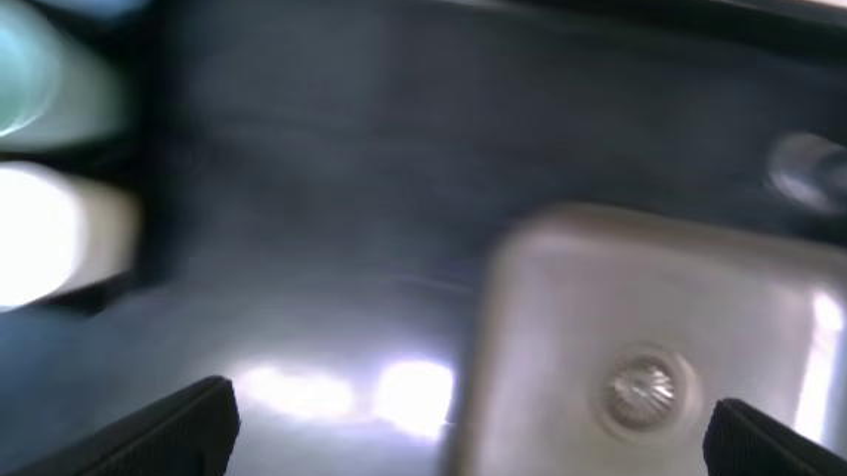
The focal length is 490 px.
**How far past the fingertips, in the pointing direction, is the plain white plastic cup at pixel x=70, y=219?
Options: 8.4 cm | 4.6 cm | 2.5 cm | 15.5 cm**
15.5 cm

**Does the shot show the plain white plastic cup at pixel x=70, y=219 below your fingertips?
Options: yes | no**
no

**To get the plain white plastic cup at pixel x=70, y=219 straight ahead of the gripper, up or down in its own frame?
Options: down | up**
down

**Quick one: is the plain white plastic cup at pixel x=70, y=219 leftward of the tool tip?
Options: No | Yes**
Yes

